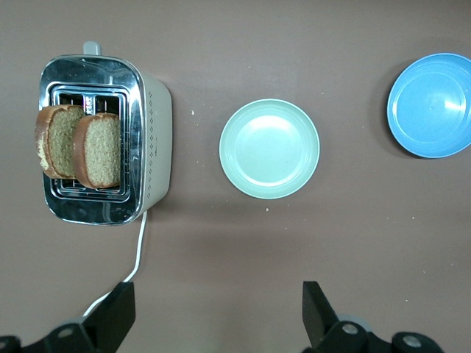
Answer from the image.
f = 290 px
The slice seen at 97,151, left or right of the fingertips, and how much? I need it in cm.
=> 18.4 cm to the left
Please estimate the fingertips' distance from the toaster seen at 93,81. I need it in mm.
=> 362 mm
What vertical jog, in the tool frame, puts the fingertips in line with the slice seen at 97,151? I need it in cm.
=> 8.1 cm up
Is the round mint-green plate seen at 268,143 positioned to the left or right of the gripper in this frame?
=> Right
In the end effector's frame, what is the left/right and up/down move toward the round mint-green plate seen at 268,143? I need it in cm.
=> 7.3 cm to the right, then 9.8 cm up
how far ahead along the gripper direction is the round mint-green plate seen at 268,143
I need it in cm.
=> 42.7 cm
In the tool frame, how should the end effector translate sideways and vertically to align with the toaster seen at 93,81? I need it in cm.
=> 19.2 cm to the left, then 17.9 cm up
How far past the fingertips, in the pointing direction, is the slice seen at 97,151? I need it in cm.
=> 23.4 cm
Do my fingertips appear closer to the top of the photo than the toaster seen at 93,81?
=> No
